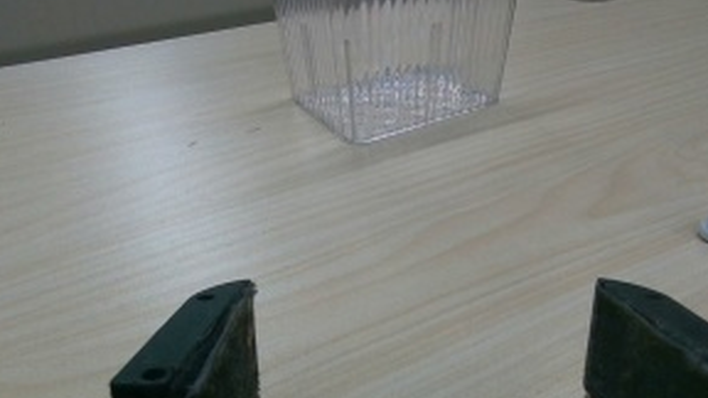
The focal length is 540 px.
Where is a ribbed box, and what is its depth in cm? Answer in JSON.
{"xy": [394, 42], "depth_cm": 24.5}
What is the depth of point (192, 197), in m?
0.23
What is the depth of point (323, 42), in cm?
24.8
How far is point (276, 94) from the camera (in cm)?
32.5
